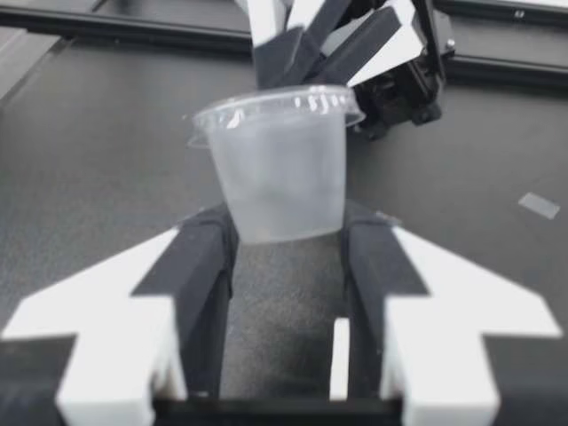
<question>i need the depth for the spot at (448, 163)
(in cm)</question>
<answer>48.1 cm, roughly.</answer>
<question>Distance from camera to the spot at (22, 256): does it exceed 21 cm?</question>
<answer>yes</answer>
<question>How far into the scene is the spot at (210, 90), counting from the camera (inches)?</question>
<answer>Somewhere near 21.6 in.</answer>
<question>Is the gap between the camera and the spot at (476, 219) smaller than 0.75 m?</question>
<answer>yes</answer>
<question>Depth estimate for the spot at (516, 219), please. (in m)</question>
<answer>Depth: 0.430 m.</answer>
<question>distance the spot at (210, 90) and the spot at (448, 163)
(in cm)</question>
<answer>Roughly 23.4 cm.</answer>
